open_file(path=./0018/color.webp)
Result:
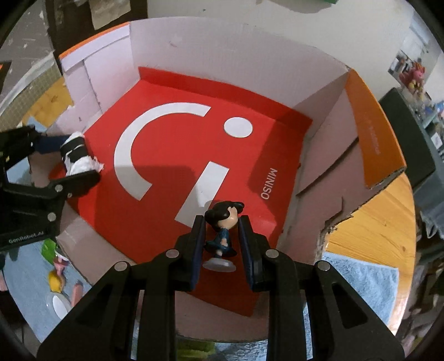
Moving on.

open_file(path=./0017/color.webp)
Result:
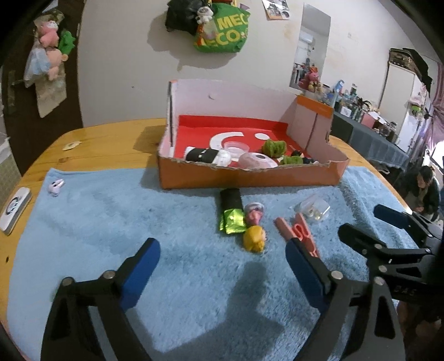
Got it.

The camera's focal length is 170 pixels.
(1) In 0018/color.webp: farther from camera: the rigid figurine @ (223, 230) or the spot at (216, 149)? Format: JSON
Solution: {"answer": "spot at (216, 149)"}
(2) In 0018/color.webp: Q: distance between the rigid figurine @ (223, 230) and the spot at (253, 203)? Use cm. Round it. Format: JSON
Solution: {"answer_cm": 5}
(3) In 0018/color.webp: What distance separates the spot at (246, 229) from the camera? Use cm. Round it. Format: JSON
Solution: {"answer_cm": 9}
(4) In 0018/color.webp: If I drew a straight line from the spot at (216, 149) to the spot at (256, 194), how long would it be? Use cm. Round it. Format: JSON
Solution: {"answer_cm": 6}
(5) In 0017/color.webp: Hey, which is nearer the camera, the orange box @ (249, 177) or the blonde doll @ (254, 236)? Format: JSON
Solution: {"answer": "blonde doll"}
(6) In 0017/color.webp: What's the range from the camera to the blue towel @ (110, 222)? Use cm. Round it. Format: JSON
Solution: {"answer_cm": 15}
